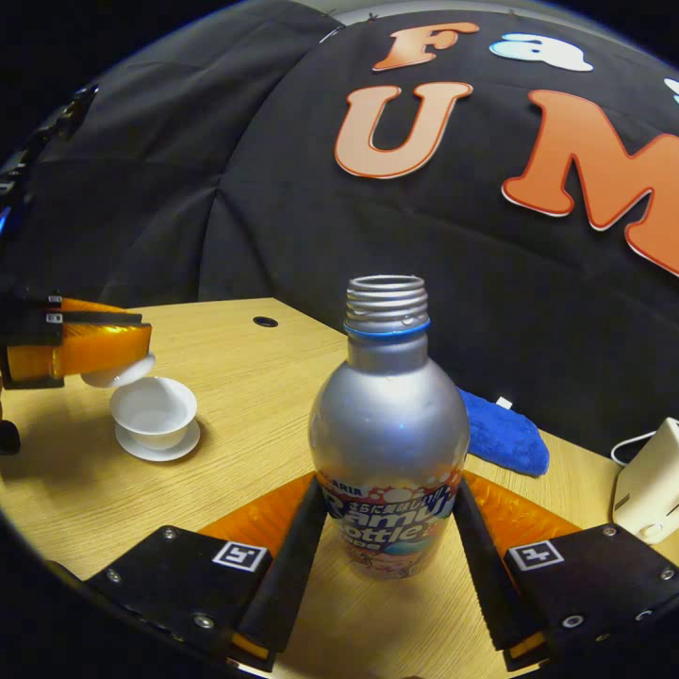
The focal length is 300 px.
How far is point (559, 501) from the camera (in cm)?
26.8
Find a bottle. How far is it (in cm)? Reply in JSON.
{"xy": [389, 411], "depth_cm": 8.9}
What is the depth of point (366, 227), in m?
0.471
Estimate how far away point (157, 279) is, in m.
0.704
